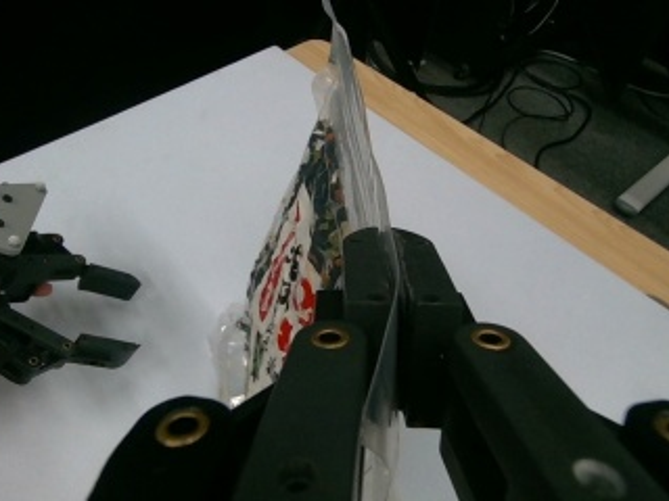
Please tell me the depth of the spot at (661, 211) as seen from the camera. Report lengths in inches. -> From the lens, the spot at (661, 211) is about 49.6in away.
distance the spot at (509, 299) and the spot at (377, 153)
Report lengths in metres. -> The spot at (377, 153) lies at a distance from the spot at (509, 299) of about 0.204m.
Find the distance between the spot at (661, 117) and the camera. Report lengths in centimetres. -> In this image, the depth of the spot at (661, 117) is roughly 151.1cm.
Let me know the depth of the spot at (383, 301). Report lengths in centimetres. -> The camera sees the spot at (383, 301) at a depth of 8.2cm.
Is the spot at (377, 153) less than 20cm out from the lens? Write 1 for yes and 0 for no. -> 0
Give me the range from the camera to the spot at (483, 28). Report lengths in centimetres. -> The range from the camera to the spot at (483, 28) is 146.5cm.
